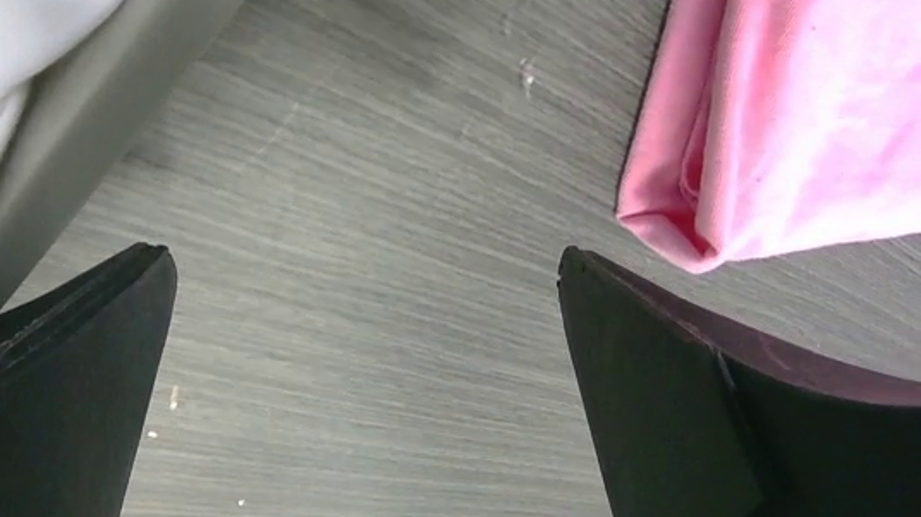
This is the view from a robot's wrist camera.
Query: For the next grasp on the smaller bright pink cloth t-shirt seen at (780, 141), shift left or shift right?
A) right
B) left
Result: A
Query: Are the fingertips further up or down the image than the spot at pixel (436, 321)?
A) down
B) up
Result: B
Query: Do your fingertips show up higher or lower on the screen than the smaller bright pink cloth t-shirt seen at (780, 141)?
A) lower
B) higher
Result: A
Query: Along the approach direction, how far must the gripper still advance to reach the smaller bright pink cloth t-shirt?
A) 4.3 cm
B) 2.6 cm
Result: A
